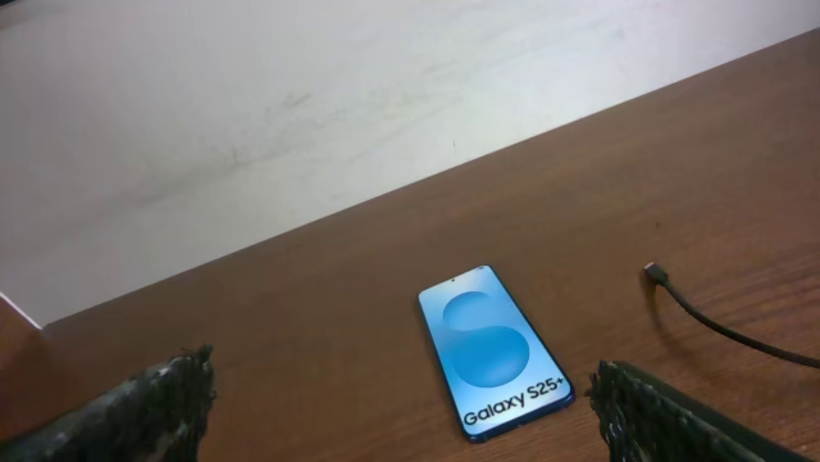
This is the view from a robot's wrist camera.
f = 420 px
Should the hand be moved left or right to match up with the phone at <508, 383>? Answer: The phone at <508, 383>? right.
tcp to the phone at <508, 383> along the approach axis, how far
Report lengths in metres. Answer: 0.135 metres from the fingertips.
